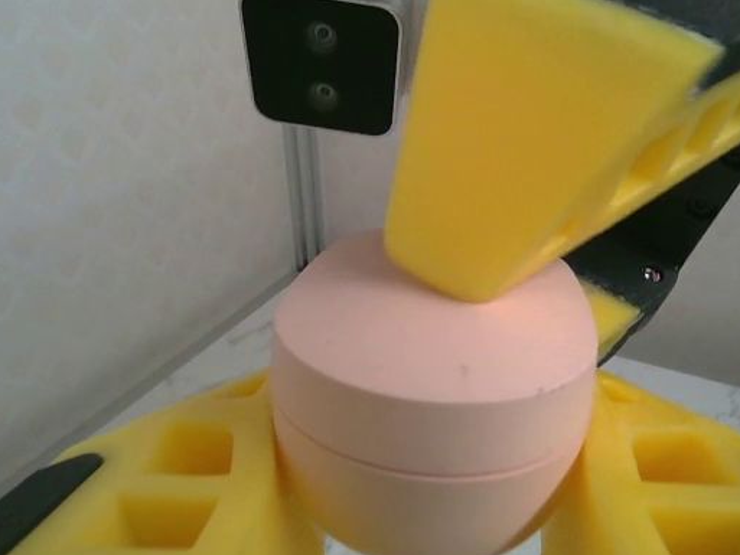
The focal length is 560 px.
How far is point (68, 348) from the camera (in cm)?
53.5
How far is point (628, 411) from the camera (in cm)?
7.0
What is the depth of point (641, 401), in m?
0.073
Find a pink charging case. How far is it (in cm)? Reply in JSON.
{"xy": [432, 414], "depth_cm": 5.3}
